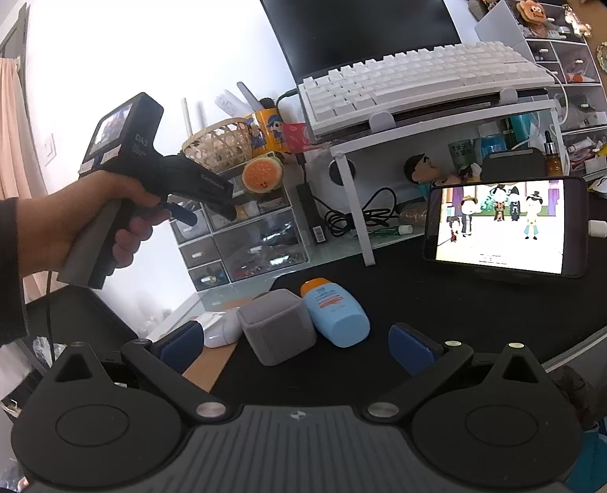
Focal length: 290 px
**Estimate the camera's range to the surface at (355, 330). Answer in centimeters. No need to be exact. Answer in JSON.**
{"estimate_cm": 21}

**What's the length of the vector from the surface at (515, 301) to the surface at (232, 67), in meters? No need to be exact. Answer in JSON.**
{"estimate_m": 0.64}

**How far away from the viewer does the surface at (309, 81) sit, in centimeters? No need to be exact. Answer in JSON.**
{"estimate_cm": 36}

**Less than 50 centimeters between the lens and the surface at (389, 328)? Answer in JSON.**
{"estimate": true}

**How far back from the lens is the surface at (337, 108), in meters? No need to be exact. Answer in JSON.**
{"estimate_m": 0.30}

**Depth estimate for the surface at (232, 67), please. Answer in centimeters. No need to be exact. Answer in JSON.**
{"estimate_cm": 54}

